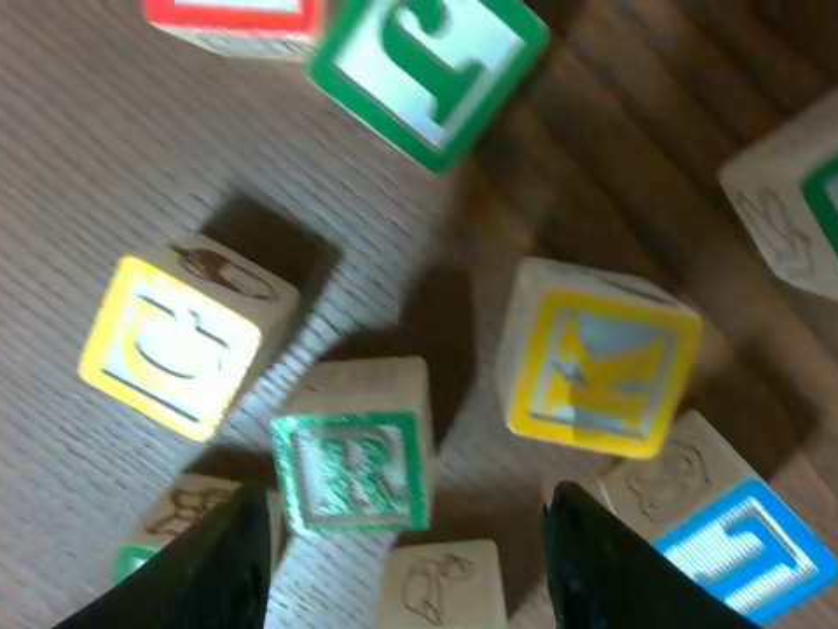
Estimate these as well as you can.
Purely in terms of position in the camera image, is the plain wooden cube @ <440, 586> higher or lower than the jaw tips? In the camera image, the plain wooden cube @ <440, 586> appears lower than the jaw tips.
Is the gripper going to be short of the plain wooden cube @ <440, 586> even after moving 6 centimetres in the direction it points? No.
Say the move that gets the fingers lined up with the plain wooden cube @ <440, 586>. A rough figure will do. Right: 1 centimetre, then down: 5 centimetres.
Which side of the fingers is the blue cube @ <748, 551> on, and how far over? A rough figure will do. Right: 7 centimetres.
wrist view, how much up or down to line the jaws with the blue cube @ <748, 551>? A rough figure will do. Down: 2 centimetres.
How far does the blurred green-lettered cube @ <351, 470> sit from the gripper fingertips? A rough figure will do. 2 centimetres.
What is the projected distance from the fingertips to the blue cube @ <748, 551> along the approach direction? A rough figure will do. 1 centimetre.
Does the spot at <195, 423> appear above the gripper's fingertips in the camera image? Yes.
